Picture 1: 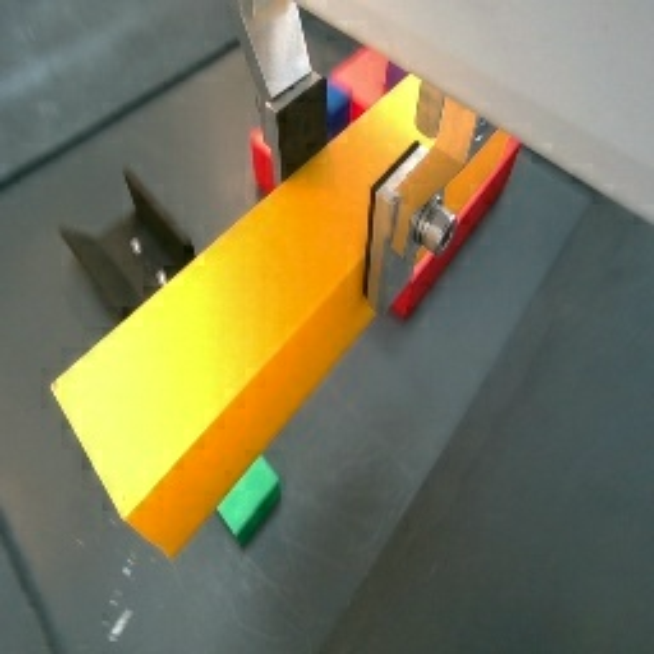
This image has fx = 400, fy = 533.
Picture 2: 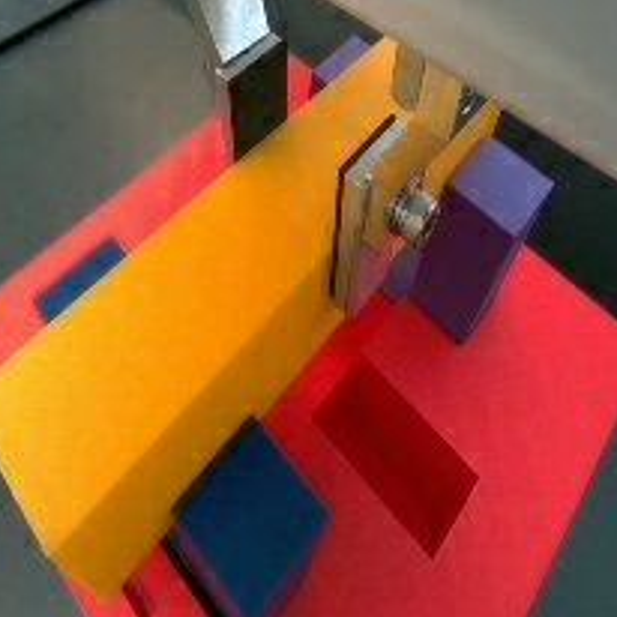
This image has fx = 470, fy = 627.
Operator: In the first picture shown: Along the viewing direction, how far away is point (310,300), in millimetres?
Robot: The camera's distance to point (310,300) comes out to 129mm.
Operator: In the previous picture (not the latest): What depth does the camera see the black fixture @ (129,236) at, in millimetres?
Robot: The scene depth at the black fixture @ (129,236) is 452mm.
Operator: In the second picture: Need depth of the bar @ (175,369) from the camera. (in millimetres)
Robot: Seen from the camera, the bar @ (175,369) lies at a depth of 105mm.
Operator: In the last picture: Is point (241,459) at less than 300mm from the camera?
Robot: Yes.
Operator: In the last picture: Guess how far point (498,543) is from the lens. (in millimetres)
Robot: The distance from the camera to point (498,543) is 177mm.
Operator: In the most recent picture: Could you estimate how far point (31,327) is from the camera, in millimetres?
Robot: The camera is separated from point (31,327) by 199mm.
